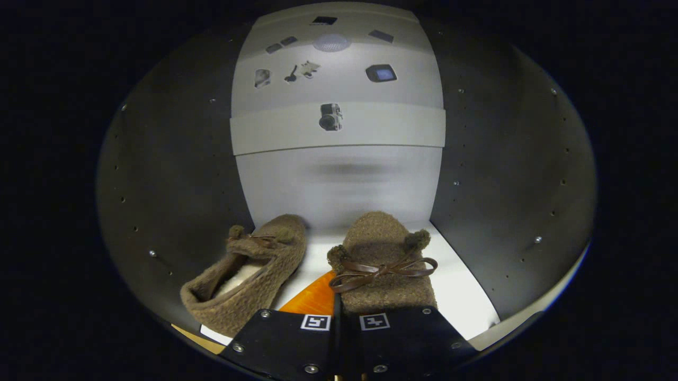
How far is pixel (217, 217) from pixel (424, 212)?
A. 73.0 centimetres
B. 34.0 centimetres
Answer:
B. 34.0 centimetres
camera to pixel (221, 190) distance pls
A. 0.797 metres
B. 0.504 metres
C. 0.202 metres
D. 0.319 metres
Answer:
C. 0.202 metres
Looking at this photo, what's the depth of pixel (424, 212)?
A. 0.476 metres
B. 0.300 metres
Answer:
B. 0.300 metres
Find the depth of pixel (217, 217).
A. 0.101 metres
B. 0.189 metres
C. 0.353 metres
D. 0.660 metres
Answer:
B. 0.189 metres
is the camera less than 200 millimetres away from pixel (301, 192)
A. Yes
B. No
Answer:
B. No
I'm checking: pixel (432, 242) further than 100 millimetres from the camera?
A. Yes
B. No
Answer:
A. Yes
